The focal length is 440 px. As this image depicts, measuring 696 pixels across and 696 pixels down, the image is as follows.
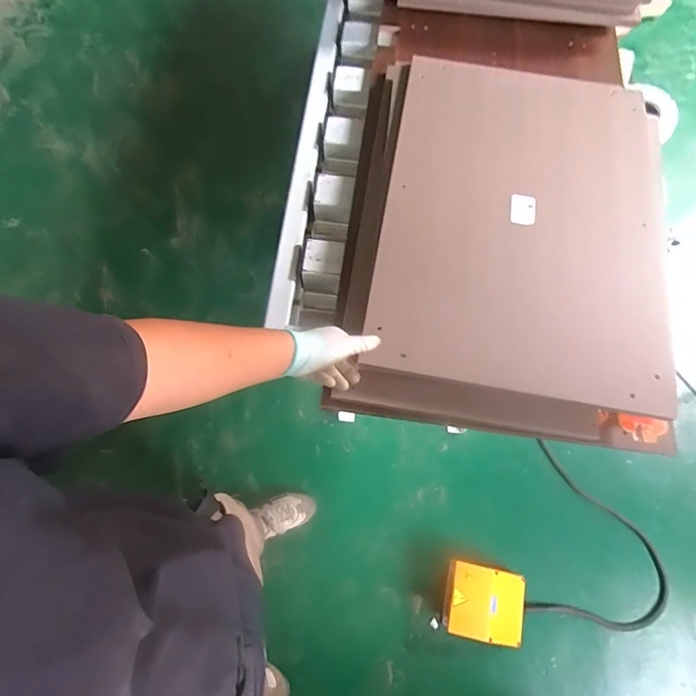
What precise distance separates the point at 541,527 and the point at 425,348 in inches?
40.39

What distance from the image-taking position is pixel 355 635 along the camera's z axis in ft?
4.240

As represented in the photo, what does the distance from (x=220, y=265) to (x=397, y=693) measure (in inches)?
58.50

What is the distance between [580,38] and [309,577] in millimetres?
1654

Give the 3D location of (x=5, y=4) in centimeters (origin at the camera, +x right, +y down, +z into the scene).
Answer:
(-152.1, -152.6, 196.3)

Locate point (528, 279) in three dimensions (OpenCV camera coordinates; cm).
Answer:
(30.2, -11.5, 73.9)

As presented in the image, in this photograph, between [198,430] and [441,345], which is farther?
[198,430]

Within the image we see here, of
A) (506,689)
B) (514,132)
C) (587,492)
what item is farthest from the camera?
(587,492)

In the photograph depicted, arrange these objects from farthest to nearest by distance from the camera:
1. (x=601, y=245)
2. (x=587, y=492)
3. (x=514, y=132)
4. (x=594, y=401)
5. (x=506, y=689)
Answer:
(x=587, y=492) → (x=506, y=689) → (x=514, y=132) → (x=601, y=245) → (x=594, y=401)

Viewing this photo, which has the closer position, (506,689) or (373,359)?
(373,359)

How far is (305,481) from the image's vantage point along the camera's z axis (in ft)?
4.746

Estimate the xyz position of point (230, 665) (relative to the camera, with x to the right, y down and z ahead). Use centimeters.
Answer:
(-9.5, 25.6, 35.6)

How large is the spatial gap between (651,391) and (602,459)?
94.1 centimetres

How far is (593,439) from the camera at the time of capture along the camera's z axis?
70.1cm

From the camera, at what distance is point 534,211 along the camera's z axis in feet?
2.597

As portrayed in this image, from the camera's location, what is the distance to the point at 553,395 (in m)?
0.672

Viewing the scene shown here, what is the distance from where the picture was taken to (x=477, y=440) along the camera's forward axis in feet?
4.874

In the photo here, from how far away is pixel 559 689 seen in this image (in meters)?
1.234

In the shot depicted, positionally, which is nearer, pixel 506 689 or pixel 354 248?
pixel 354 248

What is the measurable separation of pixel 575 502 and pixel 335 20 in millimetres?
1572

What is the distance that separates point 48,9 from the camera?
201.3 centimetres

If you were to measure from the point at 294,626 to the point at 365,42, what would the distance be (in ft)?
5.295

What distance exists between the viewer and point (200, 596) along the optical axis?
0.350 metres
